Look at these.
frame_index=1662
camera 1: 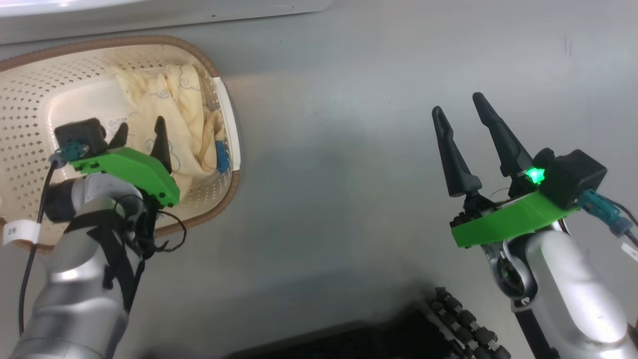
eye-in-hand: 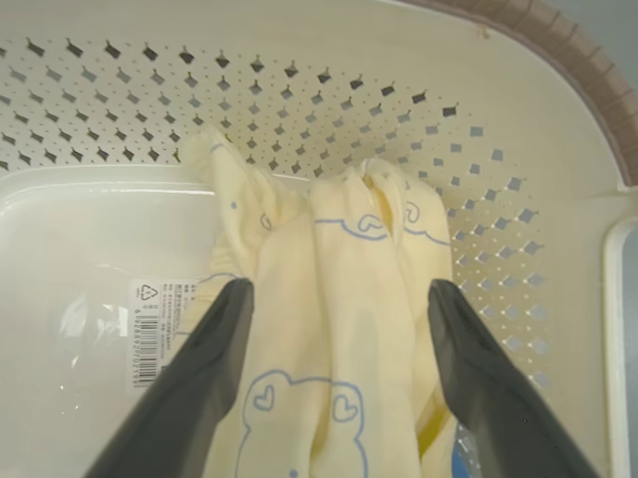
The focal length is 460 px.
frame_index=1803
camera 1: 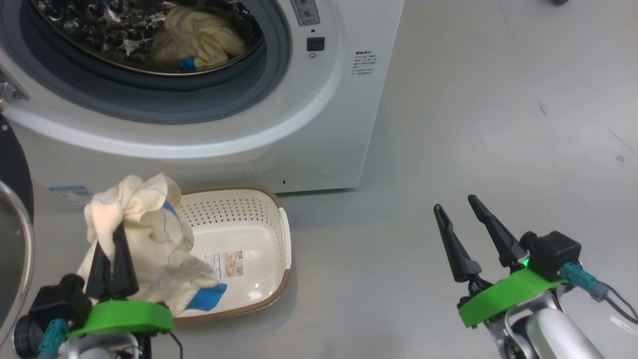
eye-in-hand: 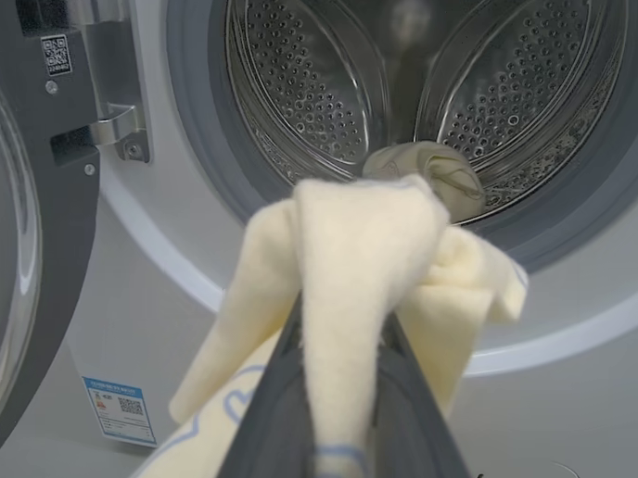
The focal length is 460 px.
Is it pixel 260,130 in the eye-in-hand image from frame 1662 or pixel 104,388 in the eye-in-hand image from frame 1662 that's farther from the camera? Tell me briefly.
That's pixel 104,388 in the eye-in-hand image from frame 1662.
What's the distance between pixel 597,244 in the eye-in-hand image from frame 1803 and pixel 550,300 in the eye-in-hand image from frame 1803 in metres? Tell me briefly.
Estimated: 0.055 metres.
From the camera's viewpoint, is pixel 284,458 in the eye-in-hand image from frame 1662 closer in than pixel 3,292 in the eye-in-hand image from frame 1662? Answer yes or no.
Yes
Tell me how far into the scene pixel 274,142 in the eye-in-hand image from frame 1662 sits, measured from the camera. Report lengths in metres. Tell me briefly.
I'd estimate 0.153 metres.
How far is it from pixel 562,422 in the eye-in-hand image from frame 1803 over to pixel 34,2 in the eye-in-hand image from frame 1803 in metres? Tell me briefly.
Straight line: 0.473 metres.
